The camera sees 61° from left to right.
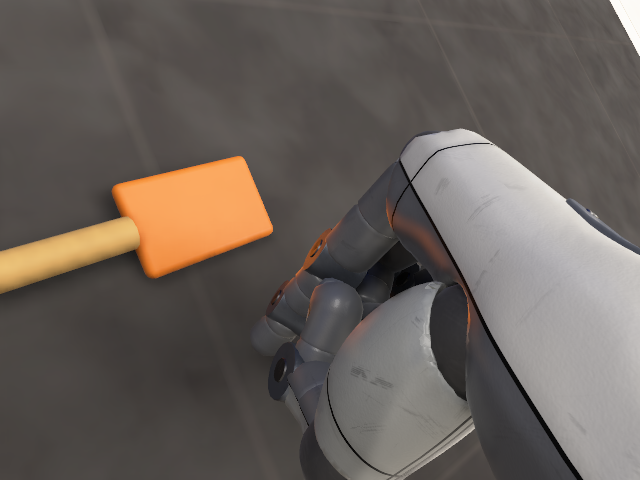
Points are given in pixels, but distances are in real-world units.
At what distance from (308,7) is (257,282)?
0.575ft

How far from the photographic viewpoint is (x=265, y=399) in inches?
8.04

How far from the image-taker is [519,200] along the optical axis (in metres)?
0.104

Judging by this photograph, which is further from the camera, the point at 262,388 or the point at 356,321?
the point at 262,388

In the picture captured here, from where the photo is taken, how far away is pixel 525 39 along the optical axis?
48.9 cm

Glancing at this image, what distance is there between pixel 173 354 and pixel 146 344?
0.010 metres

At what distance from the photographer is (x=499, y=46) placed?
44.9cm

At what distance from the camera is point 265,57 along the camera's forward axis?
27.3cm

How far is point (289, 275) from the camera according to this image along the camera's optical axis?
23.2cm

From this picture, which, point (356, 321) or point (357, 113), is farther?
point (357, 113)

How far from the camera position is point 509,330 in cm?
8.3

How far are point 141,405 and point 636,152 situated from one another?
56.2 centimetres

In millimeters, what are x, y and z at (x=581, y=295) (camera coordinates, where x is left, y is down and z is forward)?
(-38, 8, 78)

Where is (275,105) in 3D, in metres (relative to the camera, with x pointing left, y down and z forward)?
(0.022, -0.066, 0.265)

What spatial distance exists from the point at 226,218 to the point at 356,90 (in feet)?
0.441

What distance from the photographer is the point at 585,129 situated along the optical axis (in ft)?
1.633

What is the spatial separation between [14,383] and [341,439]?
0.342ft

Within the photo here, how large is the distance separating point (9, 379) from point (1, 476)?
0.085 ft

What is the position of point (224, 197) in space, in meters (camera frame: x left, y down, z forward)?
(0.038, -0.017, 0.216)

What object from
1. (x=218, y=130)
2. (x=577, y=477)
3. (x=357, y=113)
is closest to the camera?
(x=577, y=477)

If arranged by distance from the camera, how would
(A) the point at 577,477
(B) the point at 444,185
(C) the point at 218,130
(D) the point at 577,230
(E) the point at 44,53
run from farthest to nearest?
(C) the point at 218,130
(E) the point at 44,53
(B) the point at 444,185
(D) the point at 577,230
(A) the point at 577,477

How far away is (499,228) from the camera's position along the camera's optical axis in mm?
98

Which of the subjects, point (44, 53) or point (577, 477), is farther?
point (44, 53)
